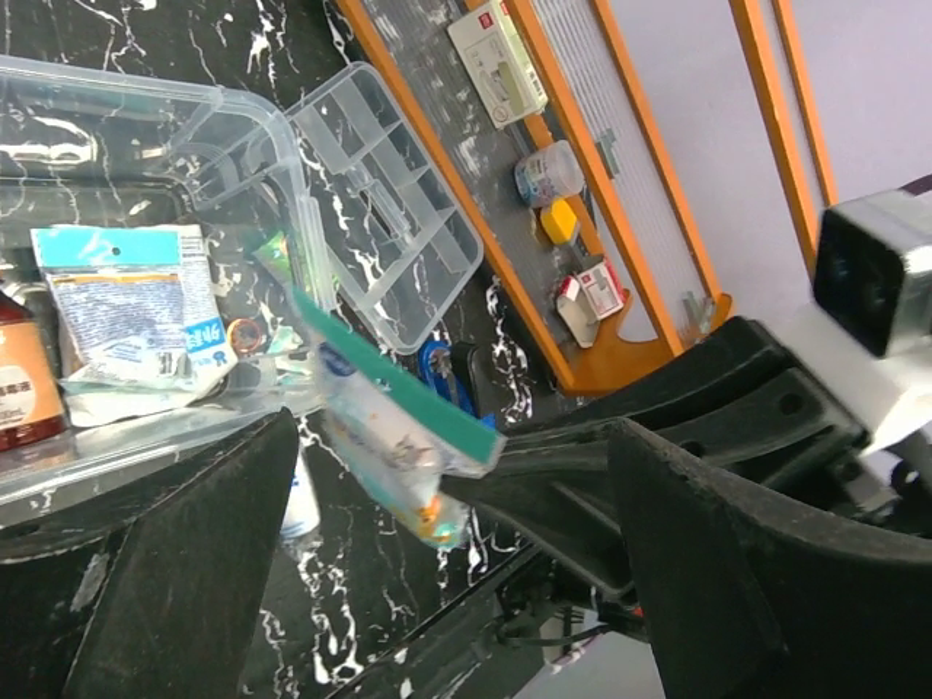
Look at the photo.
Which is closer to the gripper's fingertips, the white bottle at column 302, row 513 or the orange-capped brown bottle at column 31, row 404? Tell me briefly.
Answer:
Looks like the orange-capped brown bottle.
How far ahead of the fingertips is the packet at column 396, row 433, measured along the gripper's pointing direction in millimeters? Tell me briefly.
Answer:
Looks like 17 mm.
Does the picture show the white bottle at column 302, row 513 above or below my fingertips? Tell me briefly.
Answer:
In the picture, the white bottle at column 302, row 513 is below the fingertips.
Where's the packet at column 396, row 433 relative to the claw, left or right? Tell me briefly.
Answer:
Easy: left.
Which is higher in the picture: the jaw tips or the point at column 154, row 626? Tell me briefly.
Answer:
The jaw tips are higher in the picture.
